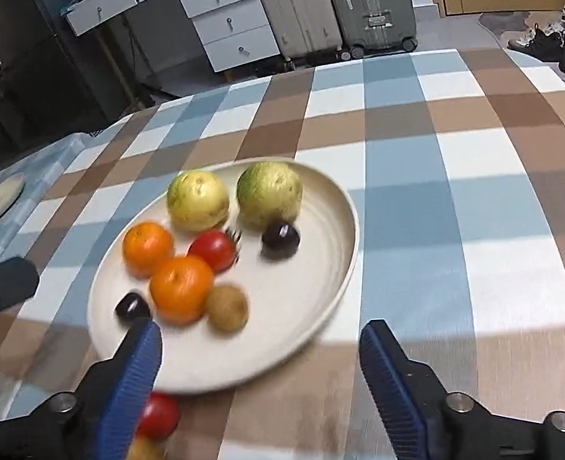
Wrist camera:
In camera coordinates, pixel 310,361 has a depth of 0.188 m.
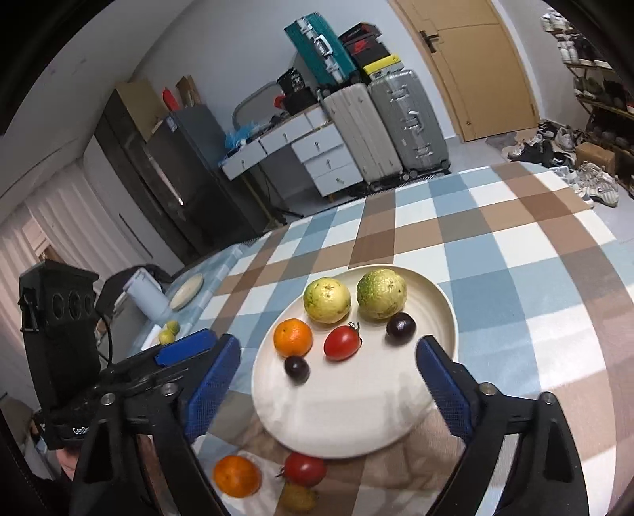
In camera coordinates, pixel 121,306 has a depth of 0.892 m.
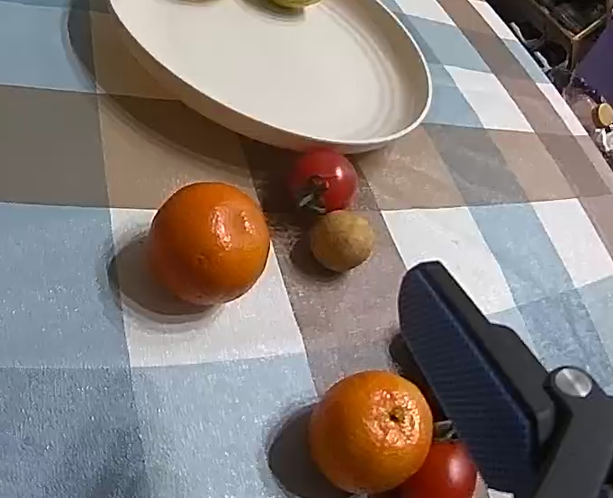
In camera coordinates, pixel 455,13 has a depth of 0.495 m.
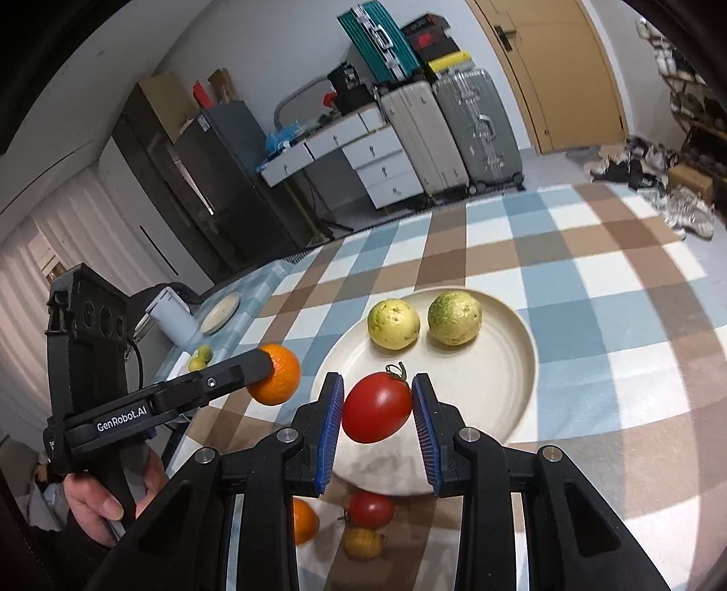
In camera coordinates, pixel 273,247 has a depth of 2.054 m.
